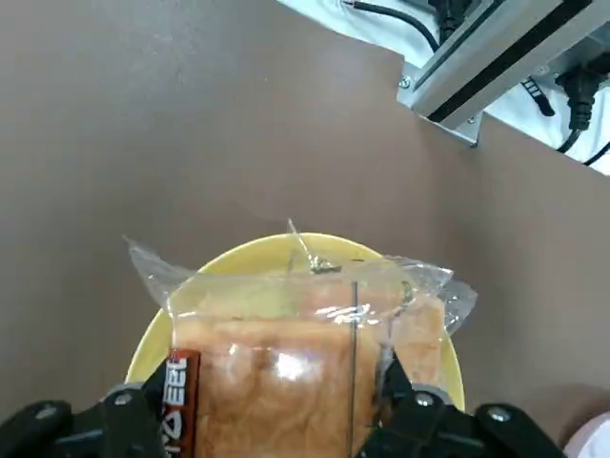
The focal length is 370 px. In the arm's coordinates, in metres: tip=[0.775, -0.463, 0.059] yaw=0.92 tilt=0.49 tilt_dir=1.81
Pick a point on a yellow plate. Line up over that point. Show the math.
Yellow plate: at (261, 255)
Where the gripper would land: (287, 354)
Offset right in the picture ~ -0.005 m
Offset up in the picture ~ 0.049 m
Picture right, in the arm's axes = (cos(yaw), sin(yaw)) = (cos(0.92), sin(0.92)) = (0.606, 0.796)
Picture up, in the arm's axes = (-sin(yaw), cos(yaw)) = (-0.796, 0.606)
Move = offset right * picture right + offset up * picture up = -0.005 * (0.606, 0.796) + 0.049 * (-0.796, 0.606) = (-0.042, 0.026) m
Target = tip + move = (0.775, -0.463) + (-0.042, 0.026) = (0.733, -0.437) m
Length of the move = sqrt((-0.042)**2 + 0.026**2) = 0.049 m
Lined up before the move (within 0.02 m)? 0.049 >= 0.02, so no
